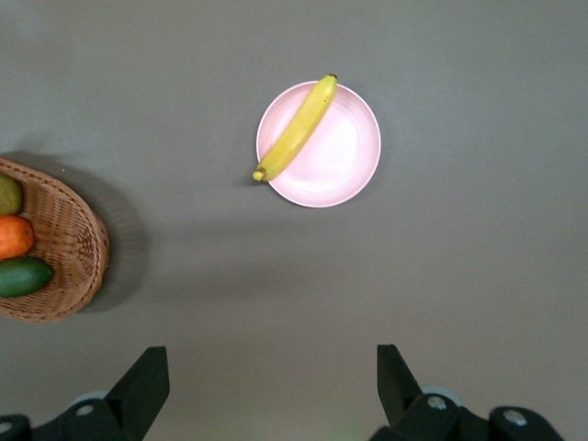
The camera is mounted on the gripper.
Could you tell me the width of the banana (centimetres)?

3.7 cm

How far does the plate lie from the point of view of this shot (centimetres)?

Roughly 57.8 cm from the viewpoint.

What is the length of the banana at its widest or tallest, whichever is longer (centimetres)?

Maybe 19.1 cm.

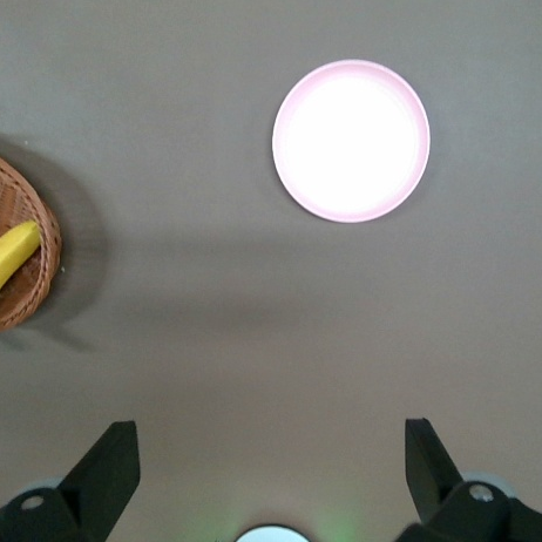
Could you tell me the width of the pink plate (centimetres)?

19.6 cm

How far does the pink plate lie from the point of view of this shot (centimetres)?

Roughly 58.0 cm from the viewpoint.

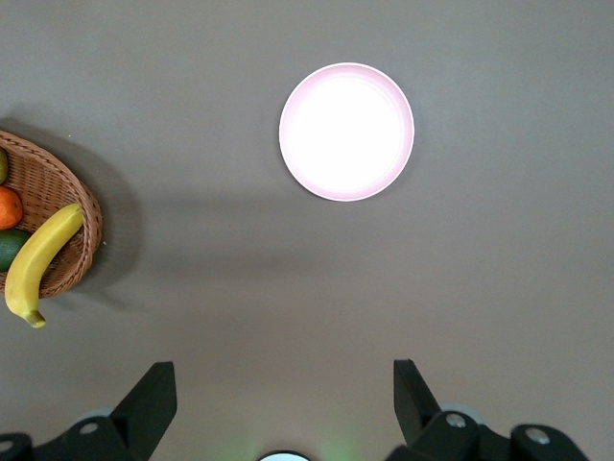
How far does the pink plate lie from the point of view of this shot (centimetres)?

Roughly 55.4 cm from the viewpoint.

